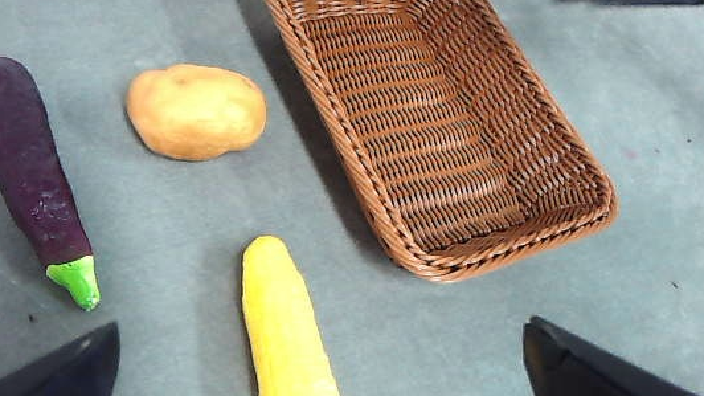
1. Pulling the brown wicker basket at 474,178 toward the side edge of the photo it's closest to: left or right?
right
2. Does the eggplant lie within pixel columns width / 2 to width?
no
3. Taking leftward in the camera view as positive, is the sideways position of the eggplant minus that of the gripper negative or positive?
positive
